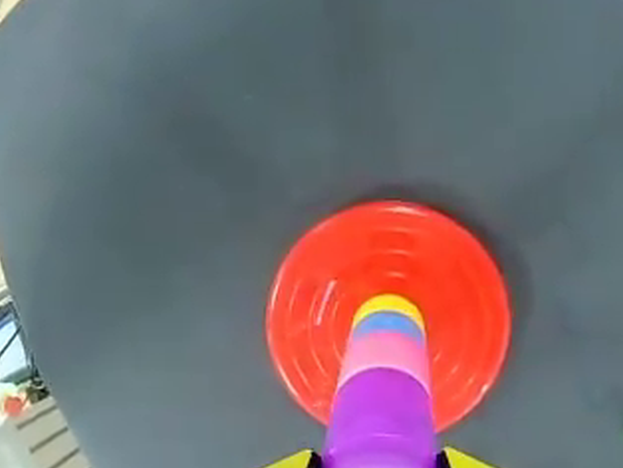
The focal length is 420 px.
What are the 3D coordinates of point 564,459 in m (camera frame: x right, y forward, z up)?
(0.202, 0.260, -0.181)

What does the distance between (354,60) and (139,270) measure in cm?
23.4

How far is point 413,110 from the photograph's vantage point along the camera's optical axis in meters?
0.29

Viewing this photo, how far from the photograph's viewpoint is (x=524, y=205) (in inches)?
10.70

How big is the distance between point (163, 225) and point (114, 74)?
15.6 cm

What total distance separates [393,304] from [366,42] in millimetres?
195

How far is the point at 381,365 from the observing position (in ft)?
0.47

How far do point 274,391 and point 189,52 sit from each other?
0.935ft

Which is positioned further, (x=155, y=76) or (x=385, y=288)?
(x=155, y=76)

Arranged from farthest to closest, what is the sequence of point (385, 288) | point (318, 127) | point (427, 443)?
point (318, 127)
point (385, 288)
point (427, 443)

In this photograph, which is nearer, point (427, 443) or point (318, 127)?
point (427, 443)

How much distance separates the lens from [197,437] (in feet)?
1.05

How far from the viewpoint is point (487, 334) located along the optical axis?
0.26m

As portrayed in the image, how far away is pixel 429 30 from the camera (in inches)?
11.25

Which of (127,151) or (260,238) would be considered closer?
(260,238)

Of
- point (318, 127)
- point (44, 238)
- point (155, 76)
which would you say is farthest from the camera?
point (44, 238)

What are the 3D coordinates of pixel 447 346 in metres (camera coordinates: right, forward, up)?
(0.089, 0.259, -0.073)

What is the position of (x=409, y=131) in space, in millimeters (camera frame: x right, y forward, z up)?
(67, 288, 74)

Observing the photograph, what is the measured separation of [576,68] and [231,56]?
0.27 m

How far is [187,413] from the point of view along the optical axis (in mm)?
321

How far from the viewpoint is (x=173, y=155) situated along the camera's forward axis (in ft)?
1.06

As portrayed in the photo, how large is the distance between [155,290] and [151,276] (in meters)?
0.01

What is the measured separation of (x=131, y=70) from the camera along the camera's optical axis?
1.096ft
